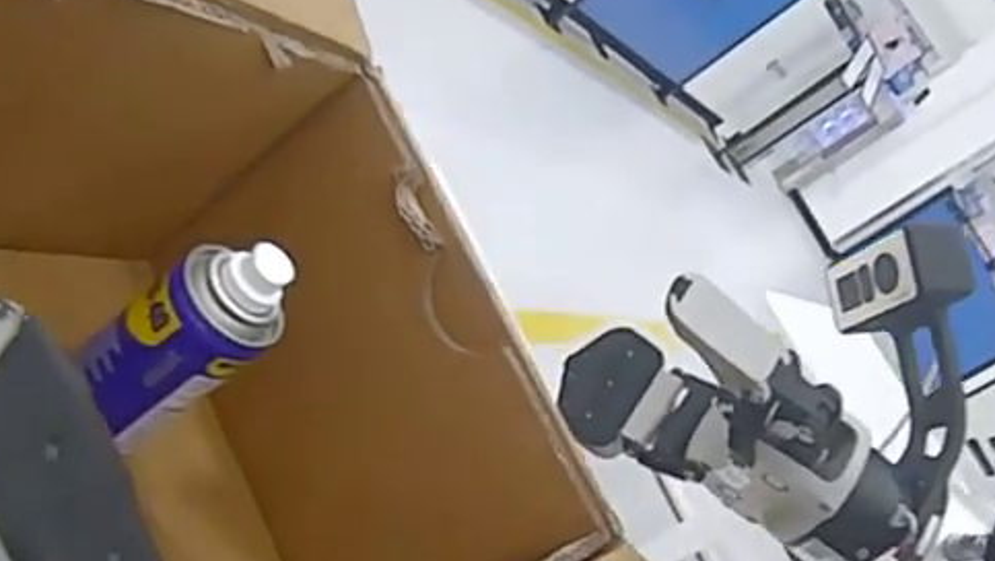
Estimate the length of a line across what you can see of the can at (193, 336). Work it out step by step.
Physical size: about 4.2 cm
Opposite edges: (155, 284), (225, 379)
Size in the image = sqrt((225 - 155)^2 + (379 - 284)^2) = 118 px
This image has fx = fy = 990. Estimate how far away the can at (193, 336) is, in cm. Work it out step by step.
Depth = focal length * physical size / size in the image = 990 * 4.2 / 118 = 35.2 cm
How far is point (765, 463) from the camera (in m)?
0.388
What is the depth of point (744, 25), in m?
5.162
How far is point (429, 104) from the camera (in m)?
2.807
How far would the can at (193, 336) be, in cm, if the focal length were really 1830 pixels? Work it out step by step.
Depth = focal length * physical size / size in the image = 1830 * 4.2 / 118 = 65.1 cm
